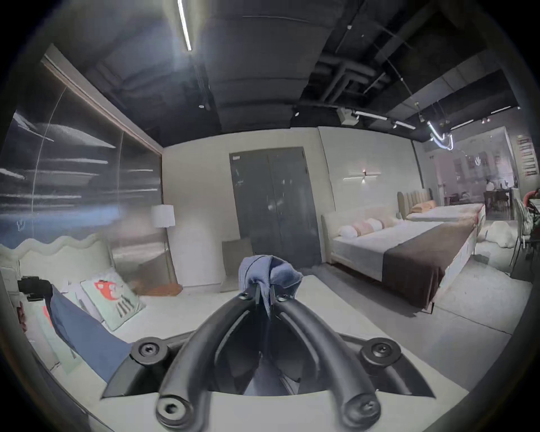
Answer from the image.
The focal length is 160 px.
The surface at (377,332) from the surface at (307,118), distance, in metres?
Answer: 3.67 meters
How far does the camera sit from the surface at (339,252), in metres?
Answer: 2.49 meters
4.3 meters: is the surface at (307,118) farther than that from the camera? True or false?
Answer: False
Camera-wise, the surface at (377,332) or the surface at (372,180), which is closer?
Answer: The surface at (377,332)
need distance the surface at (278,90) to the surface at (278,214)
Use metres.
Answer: 2.05 meters
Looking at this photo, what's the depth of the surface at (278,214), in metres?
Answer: 2.89 meters
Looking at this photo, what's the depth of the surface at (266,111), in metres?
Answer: 2.33 meters
